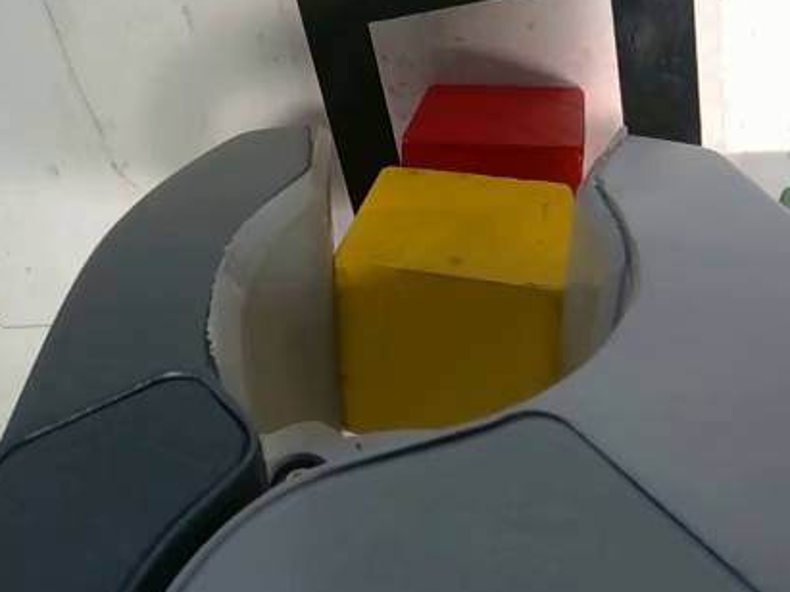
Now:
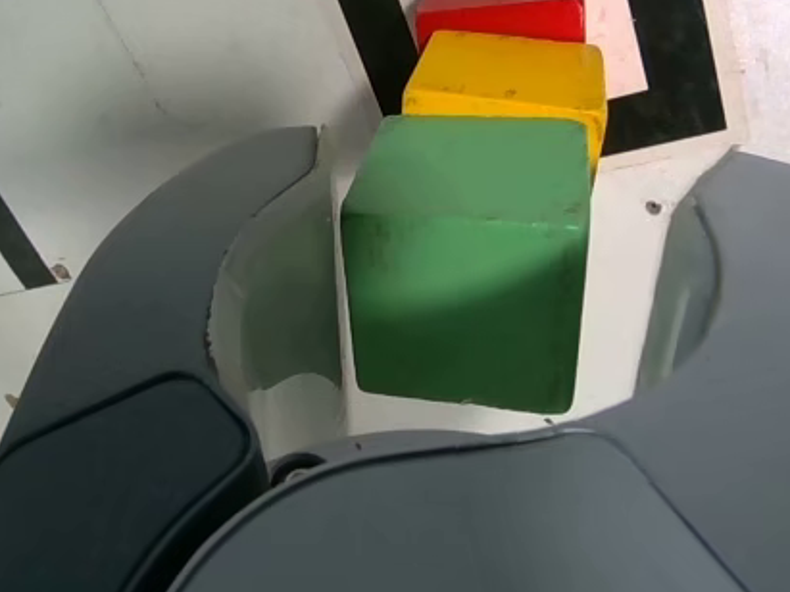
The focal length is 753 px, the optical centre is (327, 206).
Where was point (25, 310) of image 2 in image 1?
out of view
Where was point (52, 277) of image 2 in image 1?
out of view
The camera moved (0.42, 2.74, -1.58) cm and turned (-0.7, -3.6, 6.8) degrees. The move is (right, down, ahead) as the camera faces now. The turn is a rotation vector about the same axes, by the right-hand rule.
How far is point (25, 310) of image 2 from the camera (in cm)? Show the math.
In image 1: out of view, so can't triangulate
Estimated depth ≈ 34.6 cm
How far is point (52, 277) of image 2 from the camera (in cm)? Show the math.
In image 1: out of view, so can't triangulate
Estimated depth ≈ 32.9 cm
